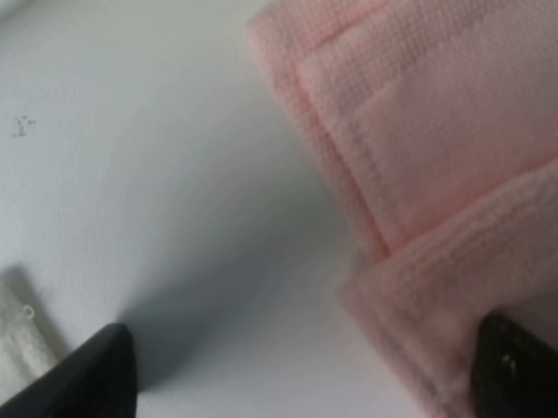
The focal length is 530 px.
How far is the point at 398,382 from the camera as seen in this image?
129 millimetres

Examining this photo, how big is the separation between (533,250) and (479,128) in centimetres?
2.7

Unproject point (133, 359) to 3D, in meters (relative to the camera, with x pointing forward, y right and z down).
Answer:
(0.110, -0.030, 0.031)

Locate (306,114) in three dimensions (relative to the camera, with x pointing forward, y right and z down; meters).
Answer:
(0.112, 0.006, -0.019)

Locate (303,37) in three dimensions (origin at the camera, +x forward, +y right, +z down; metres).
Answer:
(0.109, 0.005, -0.034)

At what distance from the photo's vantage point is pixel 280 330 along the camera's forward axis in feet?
0.405

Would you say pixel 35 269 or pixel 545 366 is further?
pixel 35 269

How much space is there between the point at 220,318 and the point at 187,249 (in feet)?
0.059

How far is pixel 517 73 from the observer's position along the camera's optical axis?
0.110 m

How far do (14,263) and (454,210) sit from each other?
9.3 centimetres

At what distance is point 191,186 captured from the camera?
114mm

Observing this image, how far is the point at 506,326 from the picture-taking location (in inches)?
3.93

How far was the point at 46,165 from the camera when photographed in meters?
0.110

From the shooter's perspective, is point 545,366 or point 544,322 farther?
point 544,322

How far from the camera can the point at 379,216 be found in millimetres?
112

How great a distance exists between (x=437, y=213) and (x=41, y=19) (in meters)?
0.088

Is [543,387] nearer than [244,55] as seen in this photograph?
Yes

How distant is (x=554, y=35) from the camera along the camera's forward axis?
0.354 feet

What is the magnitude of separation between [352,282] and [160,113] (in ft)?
0.181

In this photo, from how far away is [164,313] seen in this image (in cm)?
12.0

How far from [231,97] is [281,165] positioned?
0.058 ft
